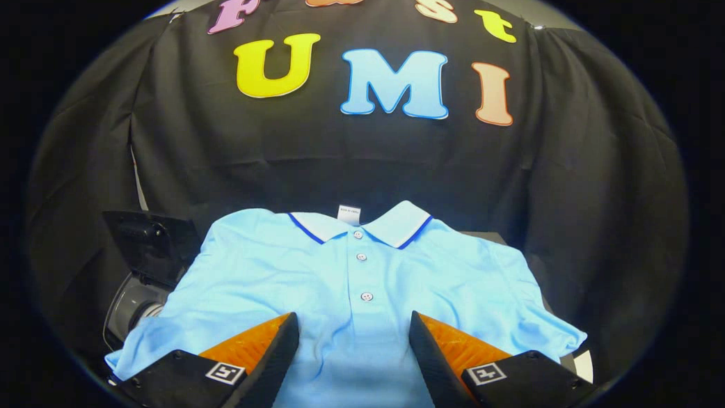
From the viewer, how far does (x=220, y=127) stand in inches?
27.22

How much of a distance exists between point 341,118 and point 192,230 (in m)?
0.615

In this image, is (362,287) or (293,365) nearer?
(293,365)

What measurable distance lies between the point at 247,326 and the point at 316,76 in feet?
2.700

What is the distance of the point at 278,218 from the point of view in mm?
275

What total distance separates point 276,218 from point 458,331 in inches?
9.74

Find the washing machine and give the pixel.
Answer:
(135,303)

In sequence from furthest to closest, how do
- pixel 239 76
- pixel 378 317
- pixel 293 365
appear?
pixel 239 76 > pixel 378 317 > pixel 293 365

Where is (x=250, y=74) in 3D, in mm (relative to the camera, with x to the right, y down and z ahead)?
(-405, -569, 640)

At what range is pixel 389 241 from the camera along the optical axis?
0.792ft

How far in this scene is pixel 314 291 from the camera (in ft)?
0.538

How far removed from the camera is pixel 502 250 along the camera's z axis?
23.2cm

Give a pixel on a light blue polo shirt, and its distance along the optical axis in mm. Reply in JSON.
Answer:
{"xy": [354, 296], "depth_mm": 163}

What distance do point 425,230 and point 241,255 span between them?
0.212 meters

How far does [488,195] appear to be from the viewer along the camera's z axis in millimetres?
821

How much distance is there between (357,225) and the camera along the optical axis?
28.0cm

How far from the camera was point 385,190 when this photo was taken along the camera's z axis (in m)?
0.828

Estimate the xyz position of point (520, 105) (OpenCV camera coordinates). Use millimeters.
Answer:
(613, -472, 656)
